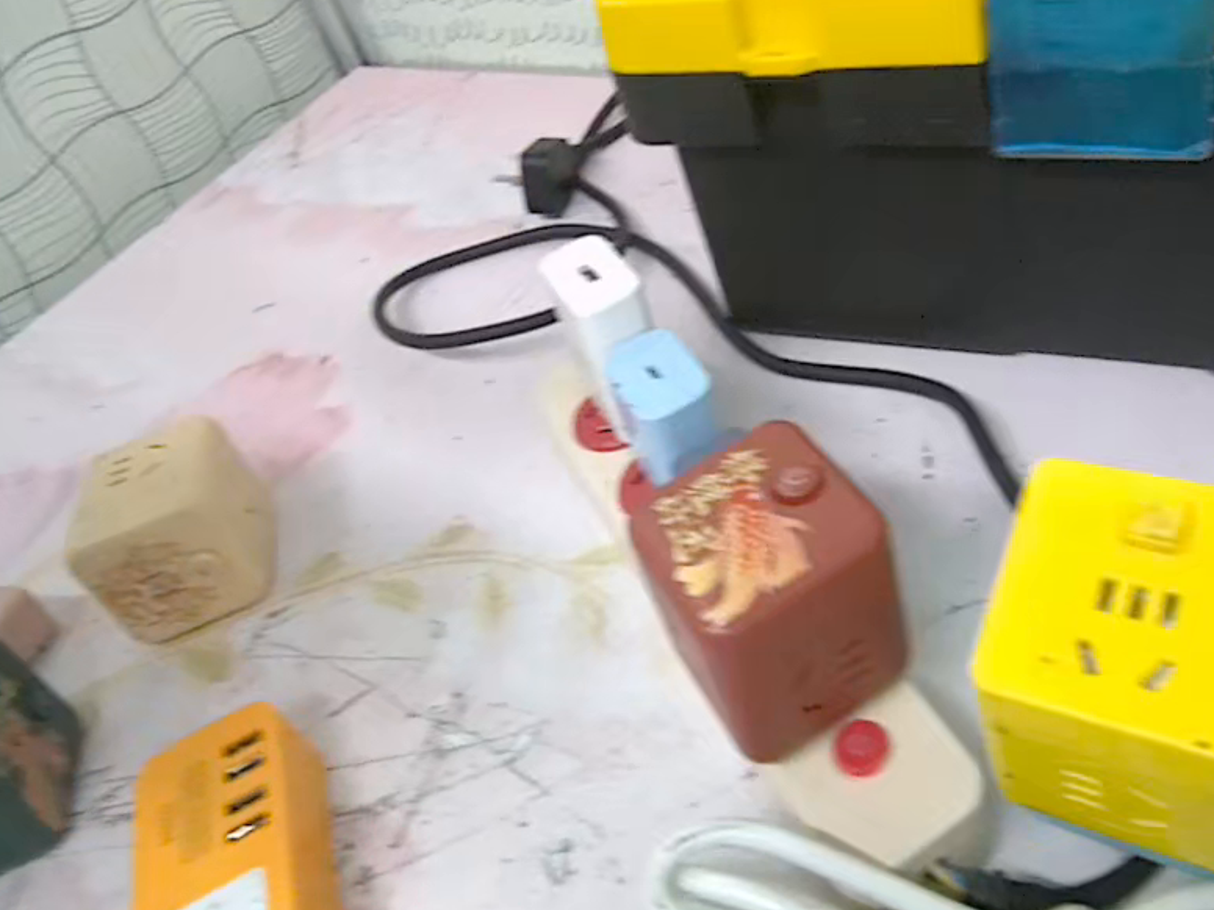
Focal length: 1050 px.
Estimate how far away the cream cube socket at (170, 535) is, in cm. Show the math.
Physical size ≈ 7.4 cm
Edges: (129, 446), (211, 622)
Apparent size = √((211 - 129)² + (622 - 446)²) = 194 px
Distance from the camera = focal length · physical size / apparent size = 1050 · 7.4 / 194 = 40.1 cm
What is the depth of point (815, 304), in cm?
44.4
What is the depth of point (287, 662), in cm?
40.7
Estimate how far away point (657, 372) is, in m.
0.355
